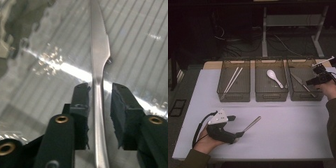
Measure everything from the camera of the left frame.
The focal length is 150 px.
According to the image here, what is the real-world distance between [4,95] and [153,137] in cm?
15.7

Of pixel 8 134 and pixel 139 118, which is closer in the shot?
pixel 139 118

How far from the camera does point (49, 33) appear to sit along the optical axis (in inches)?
7.18

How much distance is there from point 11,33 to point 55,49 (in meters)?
0.062

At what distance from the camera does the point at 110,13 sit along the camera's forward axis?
0.188 metres

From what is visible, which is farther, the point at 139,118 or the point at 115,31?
the point at 115,31

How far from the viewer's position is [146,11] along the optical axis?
18.5 cm

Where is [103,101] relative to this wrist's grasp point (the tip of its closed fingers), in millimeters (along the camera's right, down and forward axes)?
(9, 10, 33)

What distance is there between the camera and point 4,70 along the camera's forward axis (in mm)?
172

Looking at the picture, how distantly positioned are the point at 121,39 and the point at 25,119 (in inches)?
5.40

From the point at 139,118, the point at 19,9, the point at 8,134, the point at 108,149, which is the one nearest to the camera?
the point at 139,118

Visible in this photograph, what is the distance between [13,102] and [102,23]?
0.445 ft

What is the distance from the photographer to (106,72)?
0.165 m

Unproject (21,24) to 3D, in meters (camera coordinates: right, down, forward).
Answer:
(-0.079, -0.074, 0.190)

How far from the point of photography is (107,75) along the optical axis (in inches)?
6.46

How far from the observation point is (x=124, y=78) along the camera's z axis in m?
0.162

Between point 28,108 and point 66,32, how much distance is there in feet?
0.320

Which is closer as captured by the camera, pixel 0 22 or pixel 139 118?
pixel 139 118

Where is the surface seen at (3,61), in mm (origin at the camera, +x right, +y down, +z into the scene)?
(-94, -26, 177)

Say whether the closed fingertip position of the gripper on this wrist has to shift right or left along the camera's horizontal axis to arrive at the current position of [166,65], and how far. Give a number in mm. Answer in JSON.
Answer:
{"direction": "right", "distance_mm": 79}

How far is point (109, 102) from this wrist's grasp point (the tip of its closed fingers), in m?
0.040

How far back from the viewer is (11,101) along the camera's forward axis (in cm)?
16.3

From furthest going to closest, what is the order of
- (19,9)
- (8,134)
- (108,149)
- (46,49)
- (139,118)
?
(19,9)
(46,49)
(8,134)
(108,149)
(139,118)

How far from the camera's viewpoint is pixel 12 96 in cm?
16.5

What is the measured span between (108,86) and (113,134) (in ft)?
0.164

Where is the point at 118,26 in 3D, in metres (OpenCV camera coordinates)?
(0.041, -0.068, 0.181)

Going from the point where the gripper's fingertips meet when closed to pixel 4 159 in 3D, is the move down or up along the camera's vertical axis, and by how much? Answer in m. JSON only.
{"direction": "down", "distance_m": 0.019}
